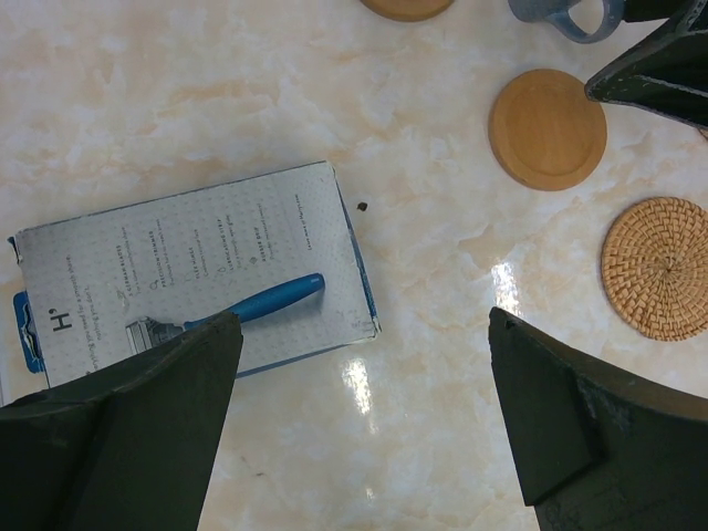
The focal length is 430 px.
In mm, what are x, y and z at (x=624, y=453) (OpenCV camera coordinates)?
(43, 30, 69)

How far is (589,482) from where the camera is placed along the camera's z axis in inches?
3.17

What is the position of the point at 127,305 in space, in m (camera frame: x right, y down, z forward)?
(-0.134, 0.023, 0.248)

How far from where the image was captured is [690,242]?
32.3 cm

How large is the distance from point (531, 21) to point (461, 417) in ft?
0.97

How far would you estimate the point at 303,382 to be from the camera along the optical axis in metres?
0.29

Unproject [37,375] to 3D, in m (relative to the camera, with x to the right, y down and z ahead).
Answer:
(-0.205, 0.070, 0.272)

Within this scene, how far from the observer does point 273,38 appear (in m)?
0.30

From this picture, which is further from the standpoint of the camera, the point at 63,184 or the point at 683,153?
the point at 683,153

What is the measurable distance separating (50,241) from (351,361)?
0.20m

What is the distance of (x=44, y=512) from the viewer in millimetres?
65

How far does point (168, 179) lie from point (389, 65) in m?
0.17

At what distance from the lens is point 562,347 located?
10.5 cm

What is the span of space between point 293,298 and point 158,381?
0.17 metres

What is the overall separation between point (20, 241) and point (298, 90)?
0.635 ft

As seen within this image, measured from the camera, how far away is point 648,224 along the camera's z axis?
0.32 meters

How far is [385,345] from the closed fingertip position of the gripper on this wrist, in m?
0.15

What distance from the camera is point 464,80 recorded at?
1.031 ft

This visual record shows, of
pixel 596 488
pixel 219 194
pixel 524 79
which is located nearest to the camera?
pixel 596 488

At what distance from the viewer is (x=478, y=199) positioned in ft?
1.02

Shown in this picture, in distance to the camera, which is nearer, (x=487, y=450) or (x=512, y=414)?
(x=512, y=414)

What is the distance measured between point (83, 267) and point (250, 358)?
4.30 inches

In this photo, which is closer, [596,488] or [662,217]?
[596,488]

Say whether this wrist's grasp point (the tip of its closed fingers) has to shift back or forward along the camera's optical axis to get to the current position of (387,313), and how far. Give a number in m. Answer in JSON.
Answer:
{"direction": "forward", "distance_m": 0.150}

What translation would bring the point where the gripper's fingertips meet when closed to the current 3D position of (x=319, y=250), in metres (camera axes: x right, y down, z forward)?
(-0.025, -0.029, 0.113)

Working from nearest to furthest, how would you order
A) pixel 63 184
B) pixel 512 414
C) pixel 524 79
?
pixel 512 414
pixel 63 184
pixel 524 79

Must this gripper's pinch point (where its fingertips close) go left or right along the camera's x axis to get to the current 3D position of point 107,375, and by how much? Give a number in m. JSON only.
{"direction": "left", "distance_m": 0.054}
